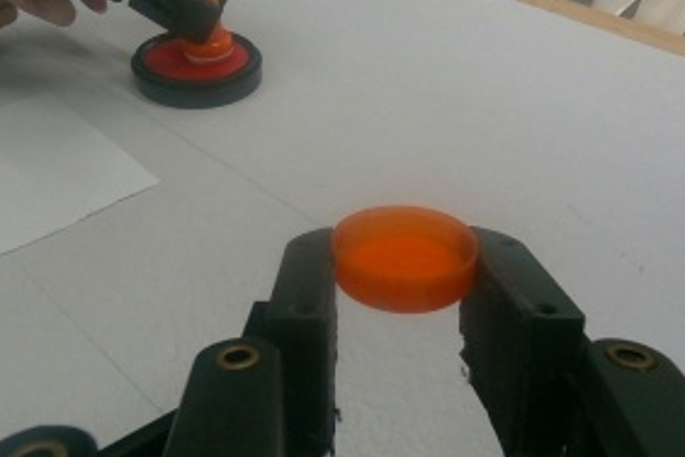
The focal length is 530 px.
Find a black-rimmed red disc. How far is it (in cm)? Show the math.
Location: (180, 83)
Edges: (134, 71), (261, 71)
Size in pixels = 261 - 134 = 127 px
Actual size ≈ 6.4 cm
Depth = focal length × actual size / size in pixels = 530 × 6.4 / 127 = 26.7 cm
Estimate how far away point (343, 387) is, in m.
0.165
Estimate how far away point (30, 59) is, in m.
0.296
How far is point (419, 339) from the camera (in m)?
0.179
